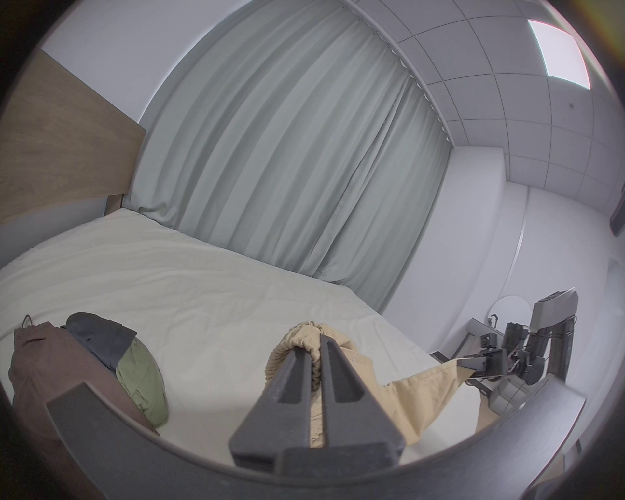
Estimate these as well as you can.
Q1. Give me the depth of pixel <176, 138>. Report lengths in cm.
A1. 67.1 centimeters from the camera.

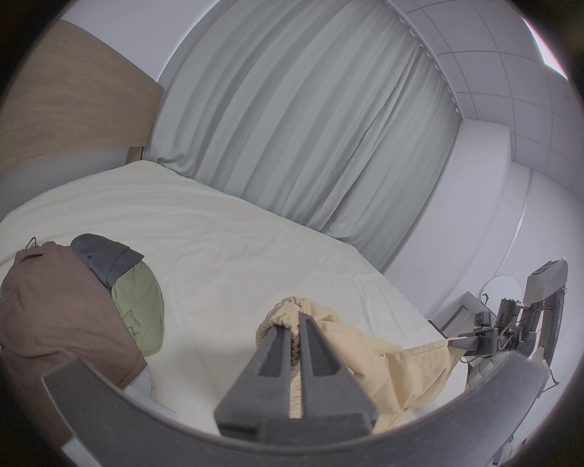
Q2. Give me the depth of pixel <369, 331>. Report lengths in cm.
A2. 42.8 centimeters from the camera.

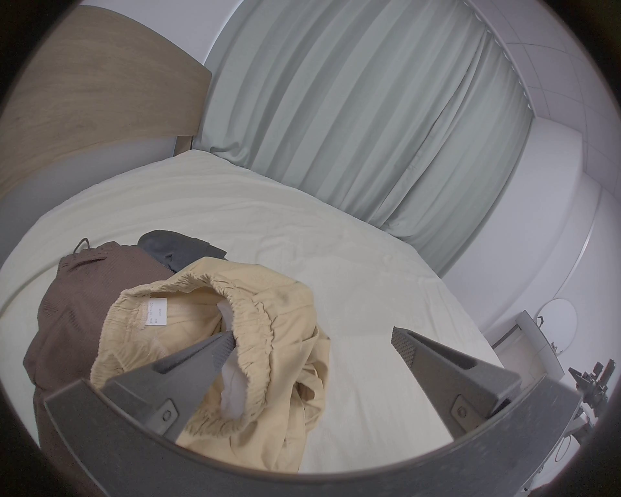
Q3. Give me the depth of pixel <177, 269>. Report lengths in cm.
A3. 18.9 centimeters from the camera.

